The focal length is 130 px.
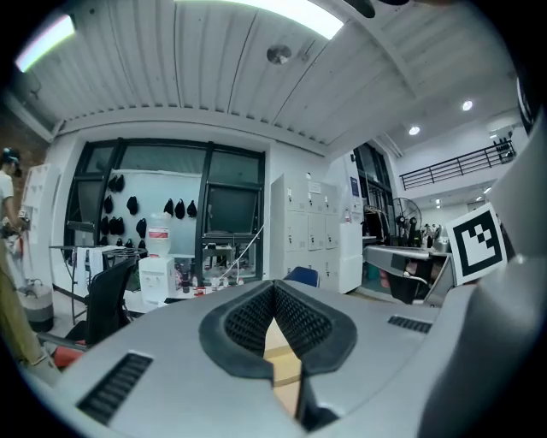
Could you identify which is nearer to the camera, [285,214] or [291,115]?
[285,214]

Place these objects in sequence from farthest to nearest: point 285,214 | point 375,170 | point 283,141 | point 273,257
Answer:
point 375,170 > point 283,141 > point 273,257 > point 285,214

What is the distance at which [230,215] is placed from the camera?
224.1 cm

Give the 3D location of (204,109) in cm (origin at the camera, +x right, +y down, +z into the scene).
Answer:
(-121.1, -190.4, 167.4)

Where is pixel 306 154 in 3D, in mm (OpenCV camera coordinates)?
(707, -1441, 2667)

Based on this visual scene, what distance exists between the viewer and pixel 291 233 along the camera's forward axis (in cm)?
163.5

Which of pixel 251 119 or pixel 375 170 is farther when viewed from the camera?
pixel 375 170

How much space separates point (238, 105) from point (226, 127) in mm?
418

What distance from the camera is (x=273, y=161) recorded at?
2.294 m

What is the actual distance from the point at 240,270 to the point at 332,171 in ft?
10.077

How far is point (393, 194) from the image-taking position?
5.303 metres

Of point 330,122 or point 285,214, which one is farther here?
point 330,122

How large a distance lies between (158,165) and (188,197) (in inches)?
34.92

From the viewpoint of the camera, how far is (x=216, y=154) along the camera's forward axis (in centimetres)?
222.6

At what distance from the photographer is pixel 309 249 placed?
1731 mm

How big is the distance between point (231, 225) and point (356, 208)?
3.229 metres

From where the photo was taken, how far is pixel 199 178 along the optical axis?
6.651 feet

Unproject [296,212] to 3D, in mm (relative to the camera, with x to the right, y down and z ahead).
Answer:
(286, -84, 1703)

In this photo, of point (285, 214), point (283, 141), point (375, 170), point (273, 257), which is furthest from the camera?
point (375, 170)

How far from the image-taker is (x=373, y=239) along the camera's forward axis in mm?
2938

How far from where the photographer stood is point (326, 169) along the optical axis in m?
2.872

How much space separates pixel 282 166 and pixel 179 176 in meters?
1.872

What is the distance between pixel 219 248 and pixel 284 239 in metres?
1.175
